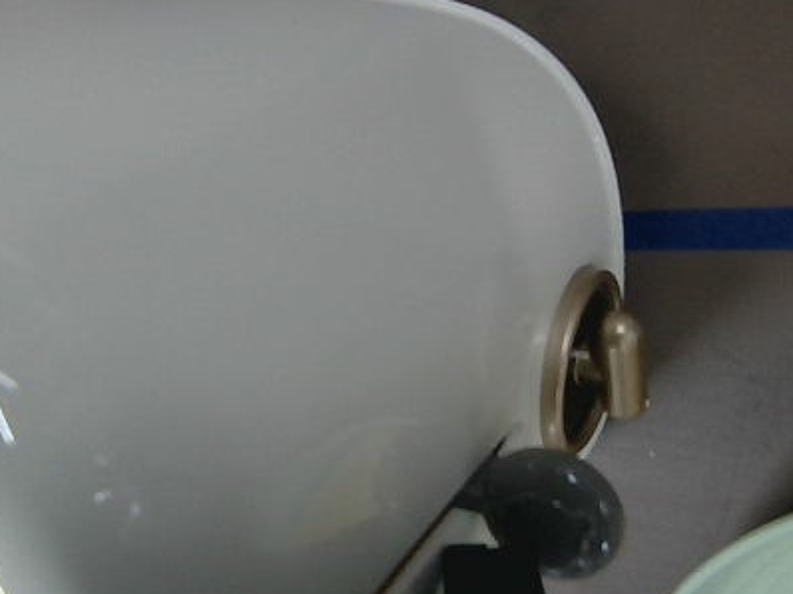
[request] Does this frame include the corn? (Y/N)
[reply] N
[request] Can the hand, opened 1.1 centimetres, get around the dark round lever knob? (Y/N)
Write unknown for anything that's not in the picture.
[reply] N
